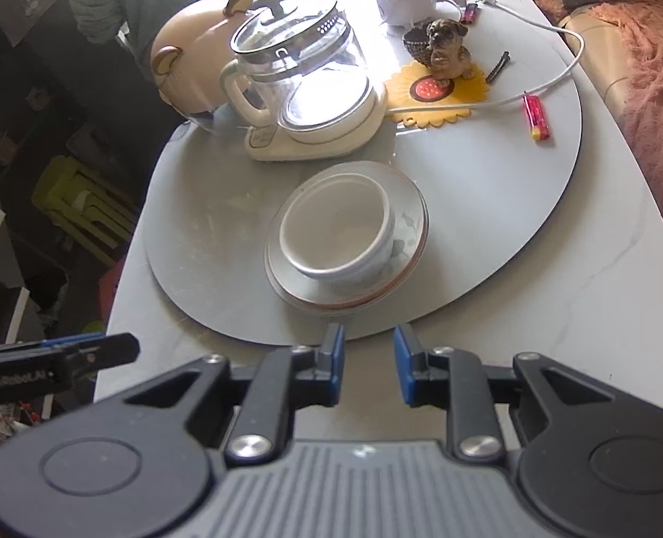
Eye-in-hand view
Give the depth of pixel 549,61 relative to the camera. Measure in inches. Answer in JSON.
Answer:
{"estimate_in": 19.4}
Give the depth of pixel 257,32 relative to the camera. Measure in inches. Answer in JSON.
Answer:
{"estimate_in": 16.6}
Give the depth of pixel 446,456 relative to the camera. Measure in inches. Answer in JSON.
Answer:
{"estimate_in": 2.2}
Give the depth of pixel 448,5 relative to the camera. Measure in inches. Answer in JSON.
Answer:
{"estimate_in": 25.0}
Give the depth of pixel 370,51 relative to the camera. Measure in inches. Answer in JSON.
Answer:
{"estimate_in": 26.2}
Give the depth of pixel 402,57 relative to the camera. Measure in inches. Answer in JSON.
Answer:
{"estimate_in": 24.5}
